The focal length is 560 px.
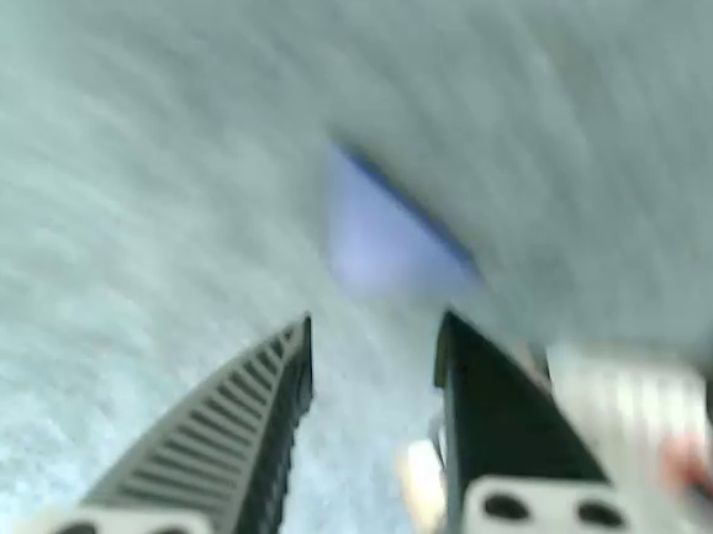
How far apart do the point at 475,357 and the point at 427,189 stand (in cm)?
7.5

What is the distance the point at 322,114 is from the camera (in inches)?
6.25

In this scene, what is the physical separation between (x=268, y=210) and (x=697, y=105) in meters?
0.131

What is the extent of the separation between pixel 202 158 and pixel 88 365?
0.093 m

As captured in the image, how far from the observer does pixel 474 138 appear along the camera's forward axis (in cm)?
16.6

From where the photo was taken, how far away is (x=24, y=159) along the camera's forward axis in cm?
16.3

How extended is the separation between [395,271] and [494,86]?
6.7 cm

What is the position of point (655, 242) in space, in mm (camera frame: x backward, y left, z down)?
(-193, -102, -8)

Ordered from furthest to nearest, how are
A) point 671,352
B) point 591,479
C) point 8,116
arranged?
point 671,352 → point 8,116 → point 591,479

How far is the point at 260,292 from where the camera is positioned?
190 mm

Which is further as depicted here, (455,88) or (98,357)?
(98,357)

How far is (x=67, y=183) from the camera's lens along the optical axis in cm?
16.7

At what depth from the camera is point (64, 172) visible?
0.165m

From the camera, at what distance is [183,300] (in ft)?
0.622

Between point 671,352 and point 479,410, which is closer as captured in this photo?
point 479,410

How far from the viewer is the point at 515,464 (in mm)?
84

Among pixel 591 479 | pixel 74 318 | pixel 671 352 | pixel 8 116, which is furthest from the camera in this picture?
pixel 671 352

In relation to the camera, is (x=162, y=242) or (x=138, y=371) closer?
(x=162, y=242)

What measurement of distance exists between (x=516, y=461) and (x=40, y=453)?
208 millimetres

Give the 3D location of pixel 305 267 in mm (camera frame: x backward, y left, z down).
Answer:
(-186, 17, 0)

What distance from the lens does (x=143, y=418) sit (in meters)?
0.219

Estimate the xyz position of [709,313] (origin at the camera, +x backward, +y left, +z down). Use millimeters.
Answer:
(-213, -133, 18)

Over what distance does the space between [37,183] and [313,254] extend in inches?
3.34
